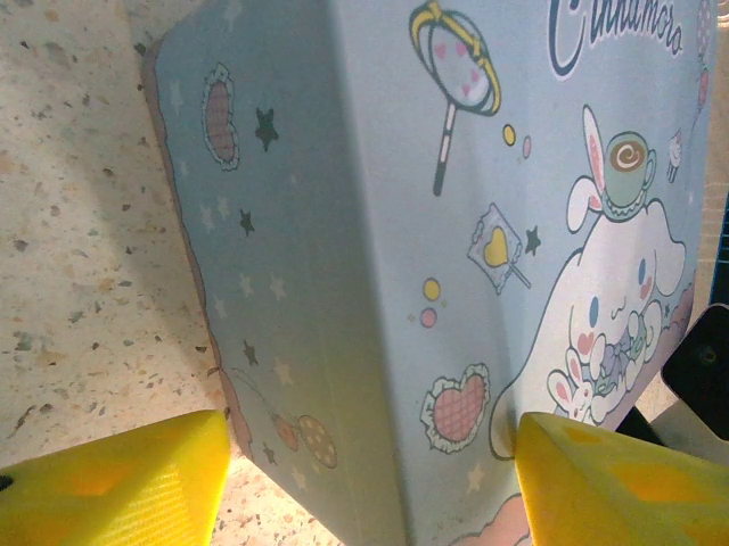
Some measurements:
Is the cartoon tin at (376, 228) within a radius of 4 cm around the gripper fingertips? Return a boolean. false
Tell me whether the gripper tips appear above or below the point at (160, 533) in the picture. above
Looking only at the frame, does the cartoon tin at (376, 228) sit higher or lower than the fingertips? higher
